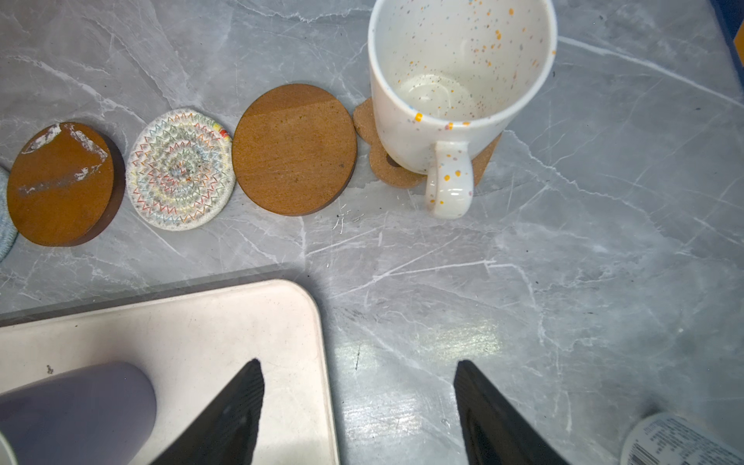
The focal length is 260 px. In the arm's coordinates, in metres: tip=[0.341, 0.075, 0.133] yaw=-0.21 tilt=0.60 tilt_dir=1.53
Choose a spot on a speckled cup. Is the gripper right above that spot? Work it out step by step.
Speckled cup: at (458, 80)
Where the gripper would land: (377, 309)
Error right in the image ≈ 0.067 m
Error up in the image ≈ 0.171 m
Image right, in the arm's axes = (cos(yaw), sin(yaw)) = (cos(-0.21), sin(-0.21)) = (0.978, -0.208)
Image up, in the arm's axes = (-sin(yaw), cos(yaw)) = (0.208, 0.978)
Move = error right × image right + error up × image up = 0.067 × (0.978, -0.208) + 0.171 × (0.208, 0.978) = (0.101, 0.153) m
New position = tip + move = (0.341, 0.075) + (0.101, 0.153) = (0.442, 0.228) m
Length of the move = √(0.101² + 0.153²) = 0.183 m
Lined up (within 0.02 m)? 0.183 ≥ 0.02, so no
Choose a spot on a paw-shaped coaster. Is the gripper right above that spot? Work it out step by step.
Paw-shaped coaster: at (390, 169)
Where the gripper would land: (377, 309)
Error right in the image ≈ 0.013 m
Error up in the image ≈ 0.108 m
Image right, in the arm's axes = (cos(yaw), sin(yaw)) = (cos(-0.21), sin(-0.21)) = (0.978, -0.208)
Image up, in the arm's axes = (-sin(yaw), cos(yaw)) = (0.208, 0.978)
Move = error right × image right + error up × image up = 0.013 × (0.978, -0.208) + 0.108 × (0.208, 0.978) = (0.035, 0.103) m
New position = tip + move = (0.341, 0.075) + (0.035, 0.103) = (0.376, 0.178) m
Length of the move = √(0.035² + 0.103²) = 0.109 m
Lined up (within 0.02 m)? 0.109 ≥ 0.02, so no
